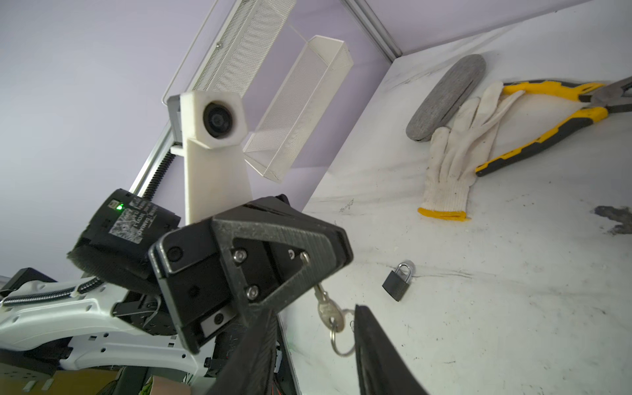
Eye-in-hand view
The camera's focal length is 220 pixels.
**Where does the white glove at (458, 150) sit laterally compared with the fingertips?
1) 0.223 m right
2) 0.223 m left**
1

**Along the direction of approach, how far does the white glove at (458, 150) lie ahead of the tips?
1) 0.182 m
2) 0.258 m**
2

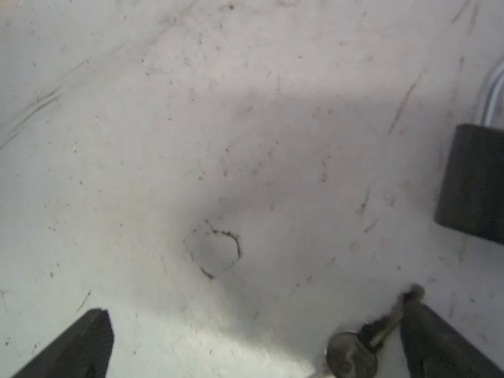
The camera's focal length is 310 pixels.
**Where does the ringed key at (352, 356) sit laterally compared with the fingertips?
1) 0.034 m left
2) 0.034 m right**
2

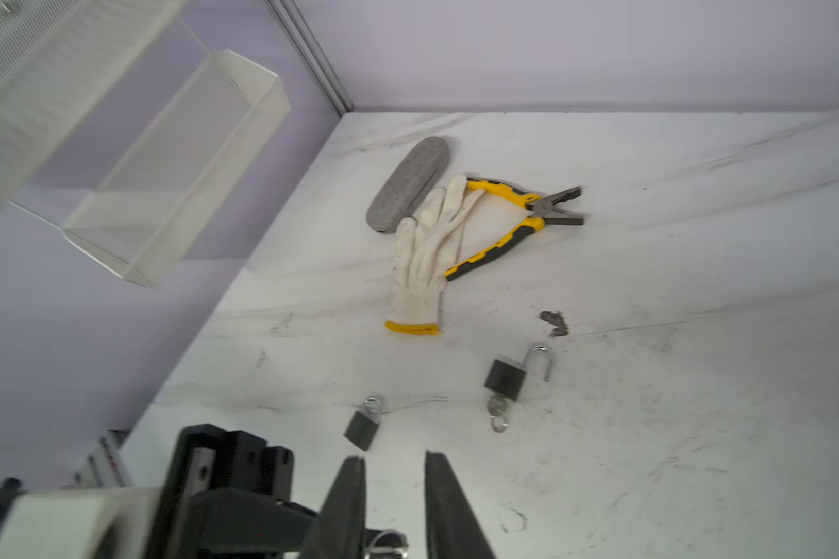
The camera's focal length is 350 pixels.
**Where does the shut padlock at (363, 427) sit laterally compared with the fingertips?
1) 0.028 m right
2) 0.028 m left**
2

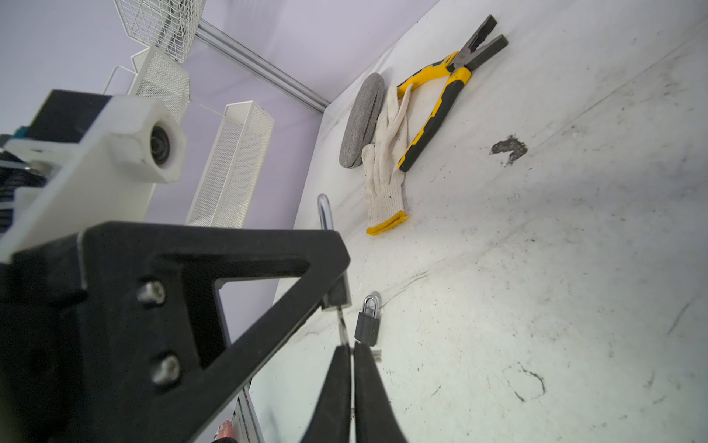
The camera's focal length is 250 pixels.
**Where does the white glove at (385, 181) sit laterally compared with the fingertips?
1) 0.052 m right
2) 0.052 m left**
1

